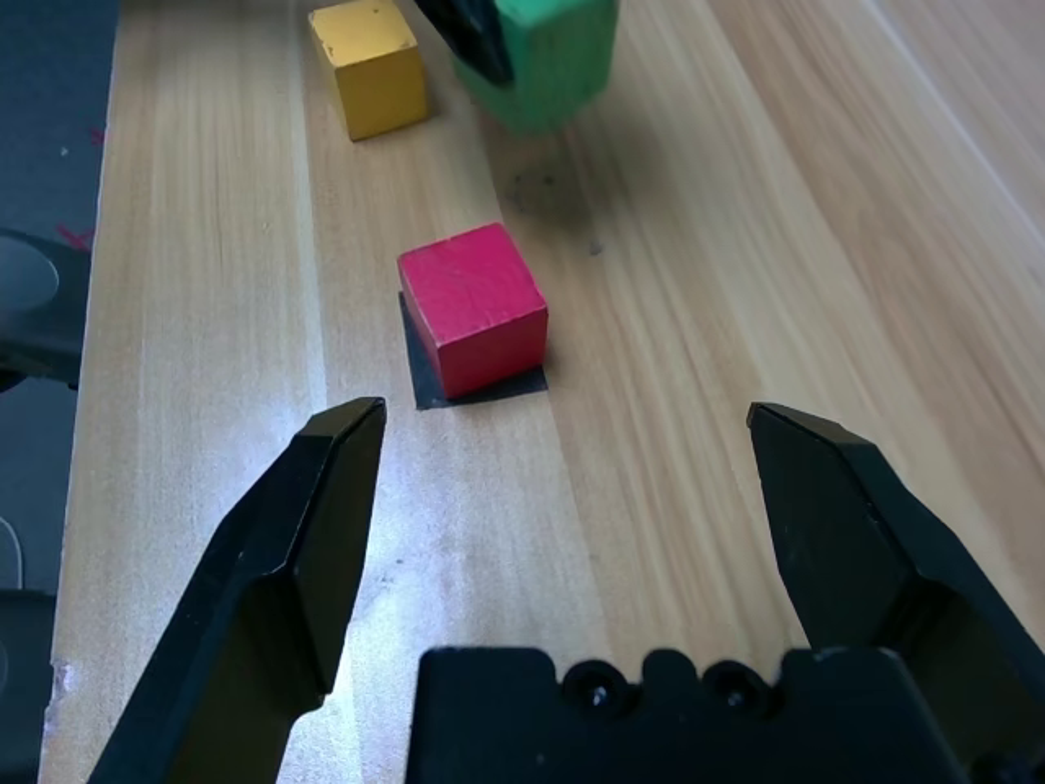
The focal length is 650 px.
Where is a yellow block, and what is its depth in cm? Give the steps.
Pixel: (364, 40)
Edge pixels: (328, 77), (419, 51)
Apparent size = √((419 - 328)² + (77 - 51)²) = 95 px
Physical size ≈ 4.2 cm
Depth = focal length · physical size / apparent size = 650 · 4.2 / 95 = 28.7 cm
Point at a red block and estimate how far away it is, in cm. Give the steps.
Pixel: (477, 306)
Edge pixels: (450, 239), (504, 377)
Apparent size = √((504 - 450)² + (377 - 239)²) = 148 px
Physical size ≈ 5.3 cm
Depth = focal length · physical size / apparent size = 650 · 5.3 / 148 = 23.3 cm
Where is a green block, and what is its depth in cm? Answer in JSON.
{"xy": [557, 40], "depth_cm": 20.2}
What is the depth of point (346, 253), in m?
0.270
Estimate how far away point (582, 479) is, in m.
0.220
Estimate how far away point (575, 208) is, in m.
0.281
